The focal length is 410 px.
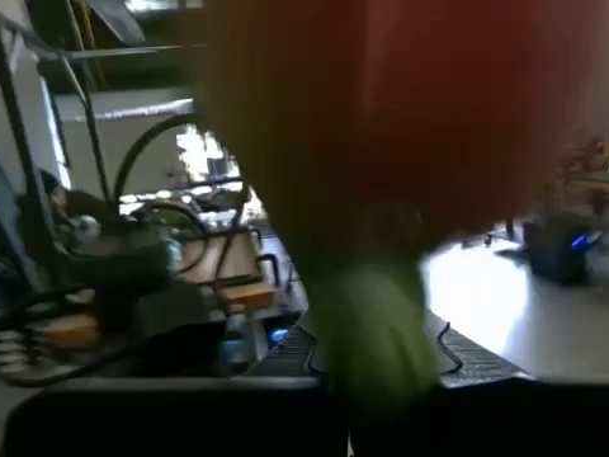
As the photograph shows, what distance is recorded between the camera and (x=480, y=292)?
10.450ft

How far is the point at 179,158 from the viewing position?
3.825 meters

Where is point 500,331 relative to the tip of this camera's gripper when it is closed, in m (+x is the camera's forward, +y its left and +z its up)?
(2.495, -1.255, -0.652)

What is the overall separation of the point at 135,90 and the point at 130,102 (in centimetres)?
12.9

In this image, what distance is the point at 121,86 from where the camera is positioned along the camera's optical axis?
13.993 feet

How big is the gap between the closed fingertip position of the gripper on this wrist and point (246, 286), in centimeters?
158.6

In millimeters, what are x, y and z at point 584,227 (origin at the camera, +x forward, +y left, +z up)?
(2929, -2074, 4)

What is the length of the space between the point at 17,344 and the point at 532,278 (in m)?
3.408

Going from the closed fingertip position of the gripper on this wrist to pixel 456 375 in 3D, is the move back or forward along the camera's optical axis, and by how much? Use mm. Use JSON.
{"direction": "back", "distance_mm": 50}

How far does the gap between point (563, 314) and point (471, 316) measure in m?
0.602

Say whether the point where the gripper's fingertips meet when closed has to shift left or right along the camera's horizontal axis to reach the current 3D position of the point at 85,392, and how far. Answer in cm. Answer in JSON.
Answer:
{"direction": "left", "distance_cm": 3.5}

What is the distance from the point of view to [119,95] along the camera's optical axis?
426.3 centimetres

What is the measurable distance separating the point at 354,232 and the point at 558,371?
2.599 metres

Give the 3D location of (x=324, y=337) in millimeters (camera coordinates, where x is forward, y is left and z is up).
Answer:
(69, -3, -18)

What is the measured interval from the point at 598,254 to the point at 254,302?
113.40 inches

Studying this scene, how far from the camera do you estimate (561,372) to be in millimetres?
2131

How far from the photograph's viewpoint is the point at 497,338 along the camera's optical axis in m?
2.544

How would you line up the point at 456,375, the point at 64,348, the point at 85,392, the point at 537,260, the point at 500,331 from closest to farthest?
the point at 85,392 < the point at 456,375 < the point at 64,348 < the point at 500,331 < the point at 537,260

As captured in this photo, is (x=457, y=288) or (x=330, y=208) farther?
(x=457, y=288)

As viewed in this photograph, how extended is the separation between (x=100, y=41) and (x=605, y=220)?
4.625m

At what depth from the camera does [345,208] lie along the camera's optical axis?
71 mm

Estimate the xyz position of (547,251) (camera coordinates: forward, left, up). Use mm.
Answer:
(3130, -1911, -184)

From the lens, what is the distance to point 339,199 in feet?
0.233

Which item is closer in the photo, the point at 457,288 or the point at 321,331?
the point at 321,331

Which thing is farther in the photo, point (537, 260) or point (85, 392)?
point (537, 260)

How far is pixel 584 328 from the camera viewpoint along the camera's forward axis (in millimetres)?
2491

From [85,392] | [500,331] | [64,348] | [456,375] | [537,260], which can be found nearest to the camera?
[85,392]
